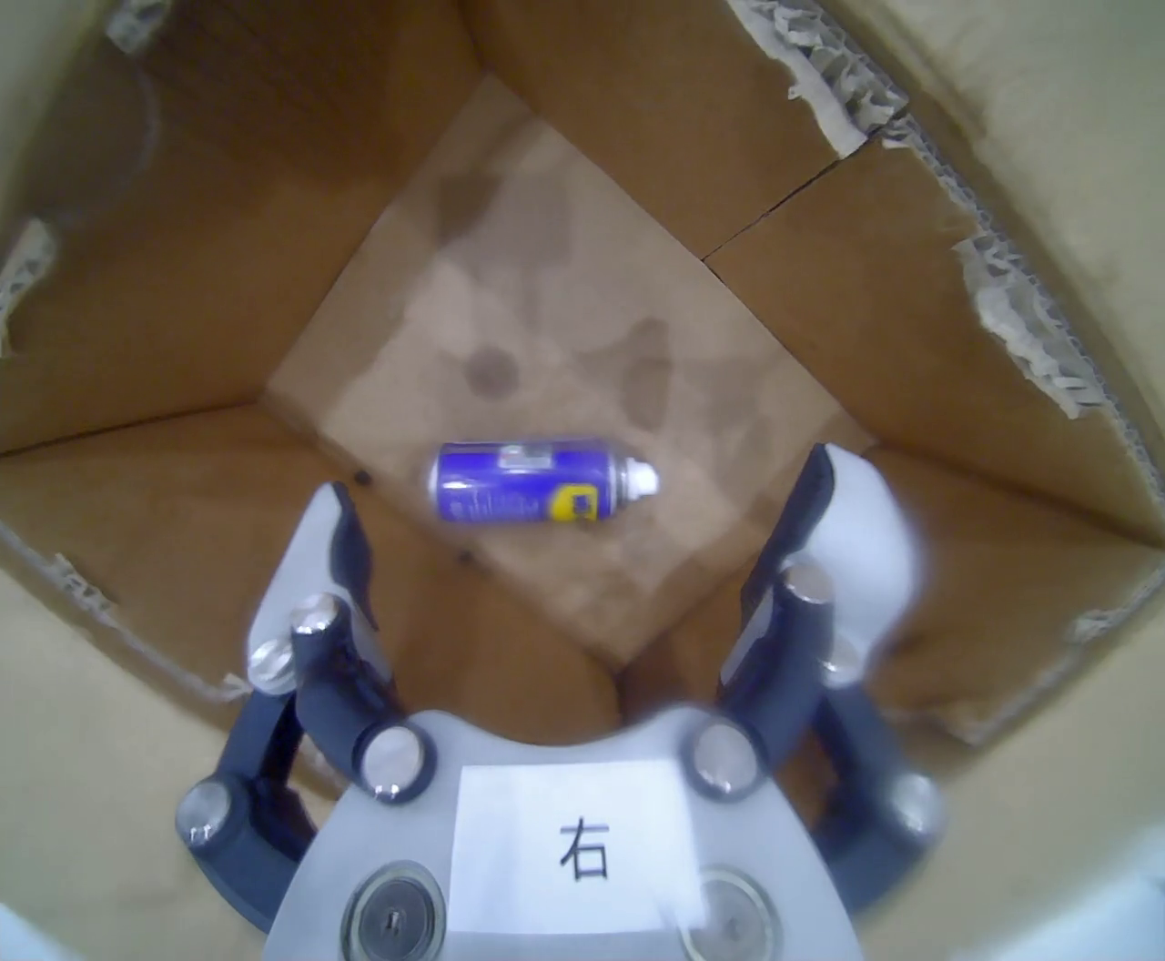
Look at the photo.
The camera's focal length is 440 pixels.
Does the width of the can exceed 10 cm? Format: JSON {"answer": false}
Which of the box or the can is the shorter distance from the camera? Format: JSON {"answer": "box"}
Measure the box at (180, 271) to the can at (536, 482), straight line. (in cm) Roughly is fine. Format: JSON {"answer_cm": 16}
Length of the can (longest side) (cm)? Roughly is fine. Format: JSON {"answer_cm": 12}
